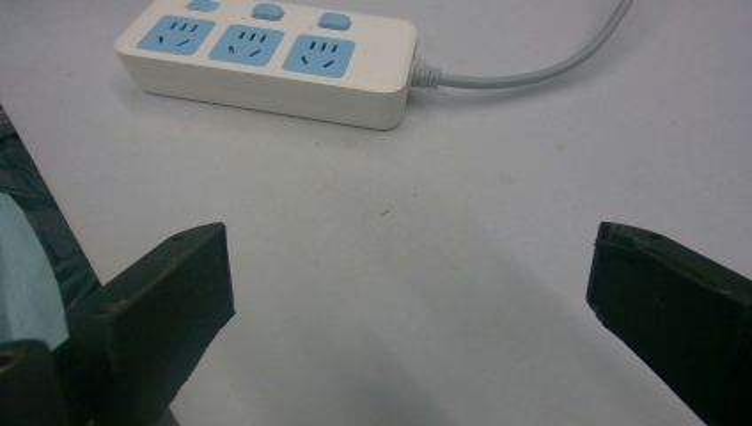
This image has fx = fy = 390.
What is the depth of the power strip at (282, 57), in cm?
22.0
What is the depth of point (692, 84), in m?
0.257
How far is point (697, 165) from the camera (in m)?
0.215
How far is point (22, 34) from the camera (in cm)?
25.9
